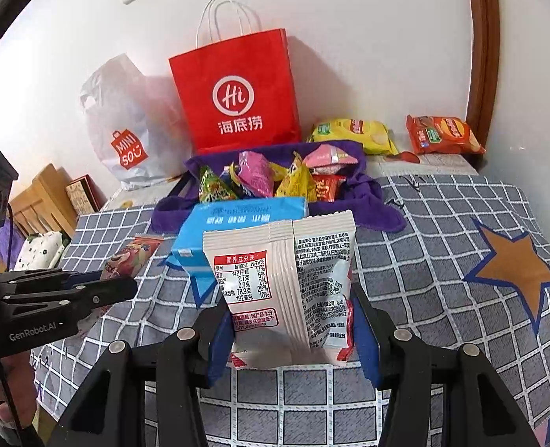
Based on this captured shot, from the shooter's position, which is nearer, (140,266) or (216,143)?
(140,266)

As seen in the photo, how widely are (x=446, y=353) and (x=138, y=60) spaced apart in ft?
2.362

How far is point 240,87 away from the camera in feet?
1.338

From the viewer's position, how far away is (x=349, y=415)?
151 mm

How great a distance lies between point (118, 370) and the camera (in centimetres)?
5.3

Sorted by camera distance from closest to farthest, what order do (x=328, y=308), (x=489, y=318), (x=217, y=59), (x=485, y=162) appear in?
(x=328, y=308) → (x=489, y=318) → (x=217, y=59) → (x=485, y=162)

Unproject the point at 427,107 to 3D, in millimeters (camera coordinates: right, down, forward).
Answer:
(375, -294, 466)

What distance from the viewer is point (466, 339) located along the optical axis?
0.158m

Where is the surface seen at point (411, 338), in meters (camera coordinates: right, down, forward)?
(0.047, 0.041, 0.068)

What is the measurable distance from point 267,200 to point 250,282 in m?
0.206

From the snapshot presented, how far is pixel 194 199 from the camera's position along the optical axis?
0.416 m

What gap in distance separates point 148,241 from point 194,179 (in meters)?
0.320

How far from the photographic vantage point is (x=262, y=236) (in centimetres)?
10.4

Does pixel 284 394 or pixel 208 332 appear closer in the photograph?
pixel 208 332

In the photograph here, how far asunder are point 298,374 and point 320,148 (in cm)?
32.8

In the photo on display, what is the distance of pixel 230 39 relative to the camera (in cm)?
33.8

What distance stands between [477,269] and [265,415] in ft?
0.921

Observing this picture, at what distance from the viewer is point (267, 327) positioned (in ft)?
0.321

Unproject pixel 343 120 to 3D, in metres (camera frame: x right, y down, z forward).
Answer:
(0.151, -0.235, 0.499)

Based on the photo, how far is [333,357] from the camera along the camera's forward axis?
0.347 ft

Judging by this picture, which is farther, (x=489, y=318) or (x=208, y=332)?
(x=489, y=318)

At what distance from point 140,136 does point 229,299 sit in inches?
19.72

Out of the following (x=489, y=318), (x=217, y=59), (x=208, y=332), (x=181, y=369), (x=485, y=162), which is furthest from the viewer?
(x=485, y=162)
